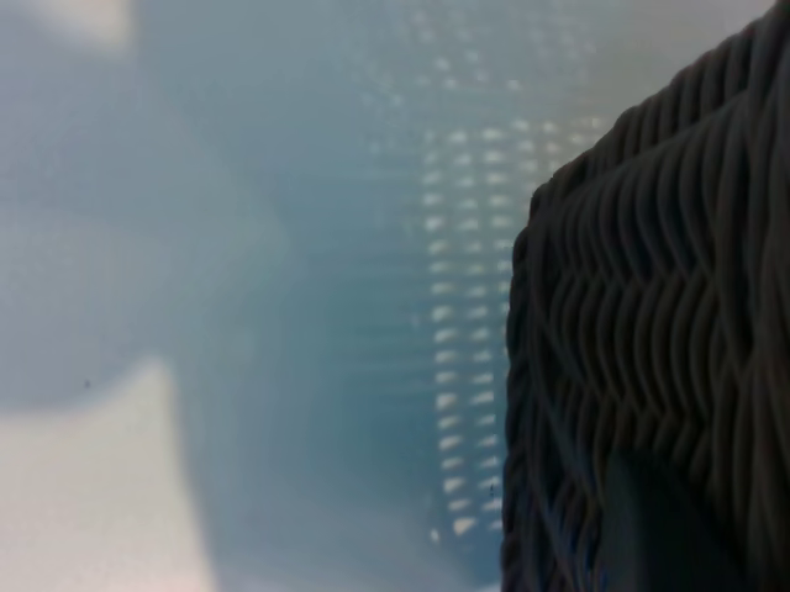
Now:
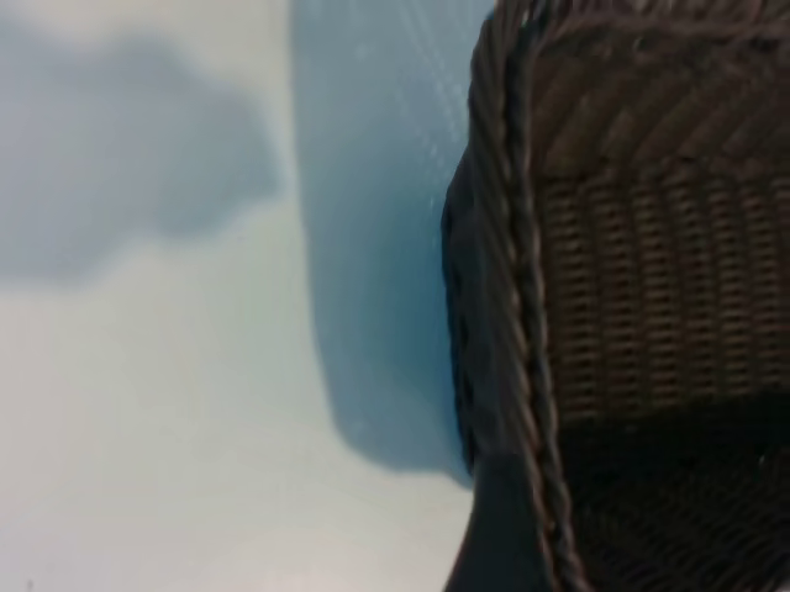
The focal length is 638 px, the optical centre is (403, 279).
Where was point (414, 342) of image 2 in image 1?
[380, 495]
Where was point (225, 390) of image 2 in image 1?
out of view
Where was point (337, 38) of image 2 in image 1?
[291, 27]
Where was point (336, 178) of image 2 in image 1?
[277, 247]
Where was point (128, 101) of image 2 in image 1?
out of view
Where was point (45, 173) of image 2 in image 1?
out of view
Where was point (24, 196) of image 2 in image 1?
out of view
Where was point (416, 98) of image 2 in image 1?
[405, 127]
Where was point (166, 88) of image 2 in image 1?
out of view
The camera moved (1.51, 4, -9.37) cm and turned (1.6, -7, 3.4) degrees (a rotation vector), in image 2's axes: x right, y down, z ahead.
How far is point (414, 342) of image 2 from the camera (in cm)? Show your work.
In image 1: (380, 495)
Lens distortion: small
With the camera's turn undone = (380, 495) rotated by (-1.6, 7, -3.4) degrees = (472, 515)
Disparity in y = 515 - 342 = 173 px
Pixels from centre = 515 - 279 = 236 px
Depth = (focal length * move down - pixels from centre * move ahead) / disparity = (638 * 4 - 236 * (-9.37)) / 173 = (2552 - (-2211.32)) / 173 = 4763.32 / 173 = 27.5 cm
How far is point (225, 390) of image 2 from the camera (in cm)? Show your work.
In image 1: out of view, so can't triangulate
Depth by eye ~ 24.6 cm
